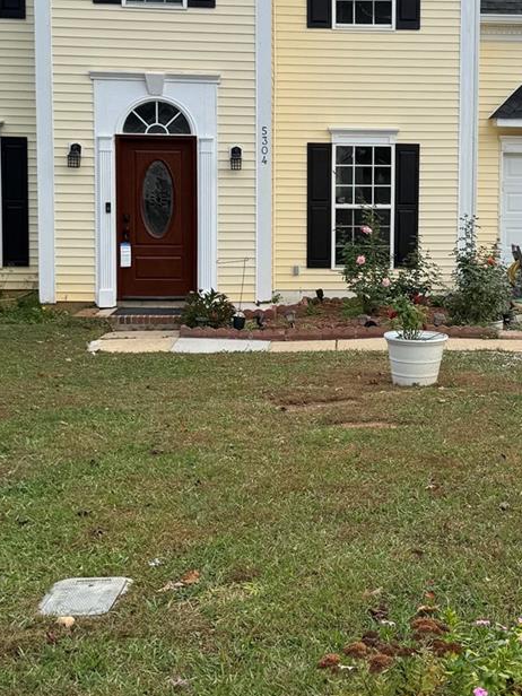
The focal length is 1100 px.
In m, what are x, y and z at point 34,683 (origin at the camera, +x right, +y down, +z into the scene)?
(-0.73, 1.09, 3.83)

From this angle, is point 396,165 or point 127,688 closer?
point 127,688

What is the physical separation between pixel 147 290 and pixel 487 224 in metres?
4.89

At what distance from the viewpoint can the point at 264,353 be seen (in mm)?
11057

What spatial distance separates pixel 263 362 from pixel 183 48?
5046 mm

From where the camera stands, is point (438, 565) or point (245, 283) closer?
point (438, 565)

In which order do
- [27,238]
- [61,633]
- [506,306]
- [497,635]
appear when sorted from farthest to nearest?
[27,238] → [506,306] → [61,633] → [497,635]

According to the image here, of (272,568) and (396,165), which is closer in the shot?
(272,568)

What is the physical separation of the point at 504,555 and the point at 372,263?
27.2ft

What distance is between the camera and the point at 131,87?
44.9ft

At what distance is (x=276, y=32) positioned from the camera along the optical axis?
47.9ft

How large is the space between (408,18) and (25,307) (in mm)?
6252

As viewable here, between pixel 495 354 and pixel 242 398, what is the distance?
3194mm

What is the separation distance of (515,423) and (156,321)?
6.75 meters

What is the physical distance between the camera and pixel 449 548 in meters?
4.87

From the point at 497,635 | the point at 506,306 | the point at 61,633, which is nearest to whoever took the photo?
the point at 497,635

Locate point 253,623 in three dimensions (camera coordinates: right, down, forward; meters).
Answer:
(-0.02, 1.02, 4.20)

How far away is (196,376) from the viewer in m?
9.73

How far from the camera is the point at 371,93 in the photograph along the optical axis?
14.7m

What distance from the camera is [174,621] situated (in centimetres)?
427

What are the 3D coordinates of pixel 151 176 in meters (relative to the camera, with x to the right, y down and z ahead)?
(-1.36, -2.19, 14.07)

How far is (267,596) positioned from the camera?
446 cm

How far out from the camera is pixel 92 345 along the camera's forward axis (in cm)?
1162
